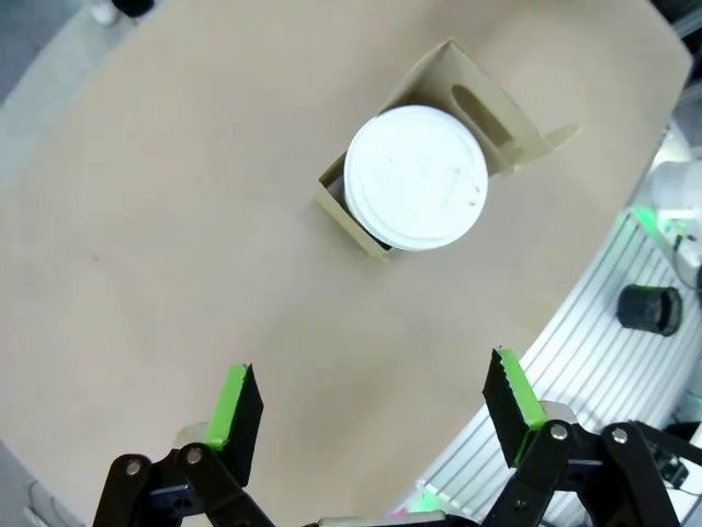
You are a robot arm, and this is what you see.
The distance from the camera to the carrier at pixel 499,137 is 8.1 inches.
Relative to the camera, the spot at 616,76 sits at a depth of 17.3 inches.
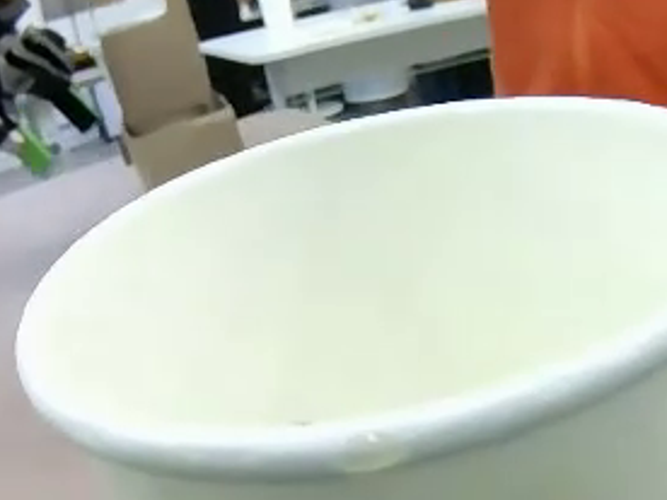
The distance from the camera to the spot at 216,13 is 184.4 inches.
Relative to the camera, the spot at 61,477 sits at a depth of 16.1 inches.
